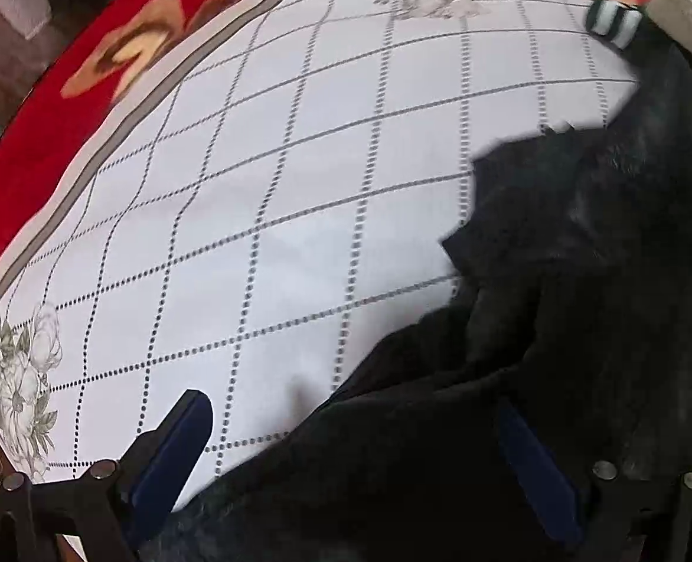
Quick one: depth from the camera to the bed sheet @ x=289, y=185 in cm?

20.6 cm

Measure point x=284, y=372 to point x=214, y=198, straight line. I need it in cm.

11.4 cm

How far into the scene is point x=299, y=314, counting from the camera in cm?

18.7 cm

